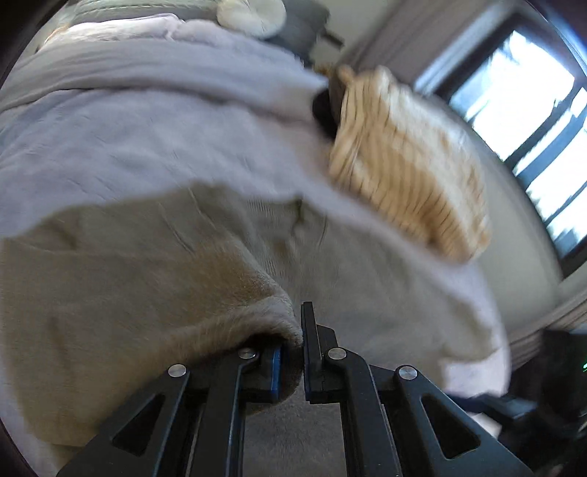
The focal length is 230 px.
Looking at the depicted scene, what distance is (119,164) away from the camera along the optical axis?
0.18 meters

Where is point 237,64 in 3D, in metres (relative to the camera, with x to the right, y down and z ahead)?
(-0.139, -0.455, 0.401)

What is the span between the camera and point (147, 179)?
0.622 ft

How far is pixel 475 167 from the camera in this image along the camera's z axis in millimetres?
441

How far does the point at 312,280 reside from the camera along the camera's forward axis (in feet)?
0.73

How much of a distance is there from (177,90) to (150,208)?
0.28 m

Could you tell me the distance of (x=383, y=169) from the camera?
1.149 feet

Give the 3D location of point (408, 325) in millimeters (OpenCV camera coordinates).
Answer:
(154, 100, 265)

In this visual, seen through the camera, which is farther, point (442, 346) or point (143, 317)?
point (442, 346)

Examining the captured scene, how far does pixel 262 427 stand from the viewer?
129 mm

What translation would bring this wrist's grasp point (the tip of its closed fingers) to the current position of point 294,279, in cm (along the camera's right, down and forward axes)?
(0.0, -0.7, 8.2)

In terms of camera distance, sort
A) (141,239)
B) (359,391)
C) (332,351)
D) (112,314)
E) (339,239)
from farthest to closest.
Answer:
(339,239) → (141,239) → (112,314) → (332,351) → (359,391)

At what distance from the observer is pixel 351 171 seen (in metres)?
0.34

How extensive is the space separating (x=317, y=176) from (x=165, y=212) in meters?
0.24

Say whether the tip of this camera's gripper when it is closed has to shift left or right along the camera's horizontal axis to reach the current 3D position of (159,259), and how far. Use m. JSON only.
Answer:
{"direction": "left", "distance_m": 0.105}

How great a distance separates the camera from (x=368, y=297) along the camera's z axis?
9.93 inches

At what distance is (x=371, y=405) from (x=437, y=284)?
413mm

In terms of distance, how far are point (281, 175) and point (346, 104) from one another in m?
0.24

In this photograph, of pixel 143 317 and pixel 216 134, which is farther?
pixel 216 134

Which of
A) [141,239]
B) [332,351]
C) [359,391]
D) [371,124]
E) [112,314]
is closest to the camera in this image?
[359,391]

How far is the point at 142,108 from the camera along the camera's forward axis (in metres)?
0.23

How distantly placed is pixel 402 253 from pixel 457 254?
210 mm

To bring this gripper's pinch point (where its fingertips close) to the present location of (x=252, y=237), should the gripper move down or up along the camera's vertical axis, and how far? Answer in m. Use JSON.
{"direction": "up", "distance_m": 0.047}

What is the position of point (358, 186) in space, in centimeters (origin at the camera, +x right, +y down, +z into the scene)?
(10.1, -10.1, 33.9)

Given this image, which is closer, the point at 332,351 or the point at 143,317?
the point at 332,351

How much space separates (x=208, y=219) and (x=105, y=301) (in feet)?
0.39

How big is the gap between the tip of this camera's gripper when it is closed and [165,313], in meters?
0.09
